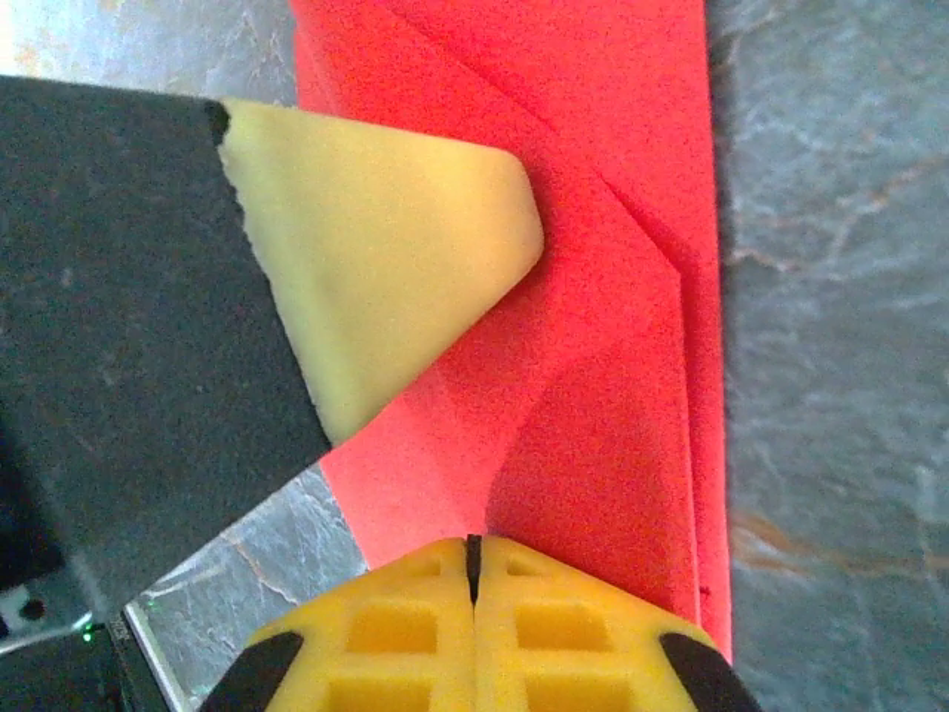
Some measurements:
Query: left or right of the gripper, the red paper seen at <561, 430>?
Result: Right.
